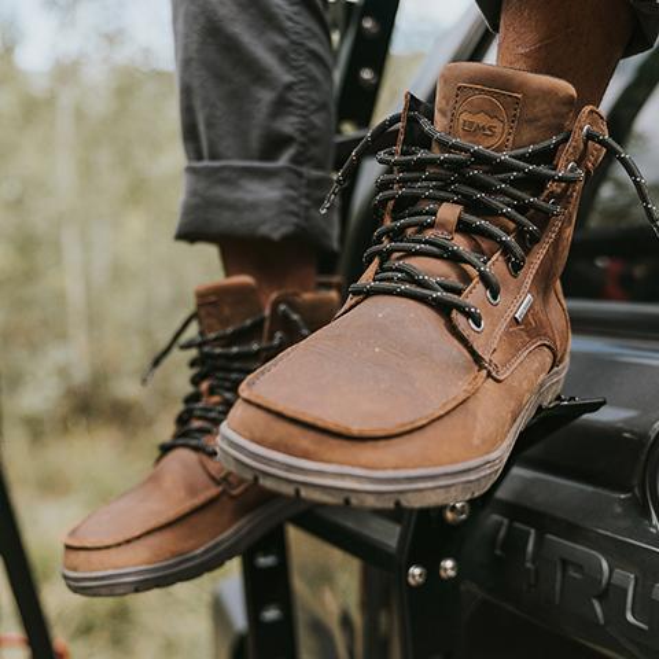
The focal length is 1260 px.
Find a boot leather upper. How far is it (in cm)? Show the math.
Position in the image: (420, 343)
Endpoints: (341, 461), (574, 91)
Span in the image = √((574 - 341)² + (461 - 91)²) = 437 px
Physical span ≈ 22.1 cm
Distance = focal length · physical span / span in the image = 1260 · 22.1 / 437 = 63.7 cm
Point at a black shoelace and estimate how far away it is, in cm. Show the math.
Position in the image: (220, 372)
Endpoints: (158, 446), (280, 304)
Span in the image = √((280 - 158)² + (446 - 304)²) = 187 px
Physical span ≈ 12.2 cm
Distance = focal length · physical span / span in the image = 1260 · 12.2 / 187 = 82.2 cm
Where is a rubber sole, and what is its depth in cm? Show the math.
Position in the image: (383, 479)
Endpoints: (229, 468), (559, 391)
Span in the image = √((559 - 229)² + (468 - 391)²) = 339 px
Physical span ≈ 16.3 cm
Distance = focal length · physical span / span in the image = 1260 · 16.3 / 339 = 60.6 cm
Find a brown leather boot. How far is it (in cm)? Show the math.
Position in the image: (187, 464)
Endpoints: (121, 593), (280, 294)
Span in the image = √((280 - 121)² + (593 - 294)²) = 339 px
Physical span ≈ 21.6 cm
Distance = focal length · physical span / span in the image = 1260 · 21.6 / 339 = 80.3 cm
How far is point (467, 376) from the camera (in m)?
0.63
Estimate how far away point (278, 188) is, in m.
0.79
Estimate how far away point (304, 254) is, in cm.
83.4
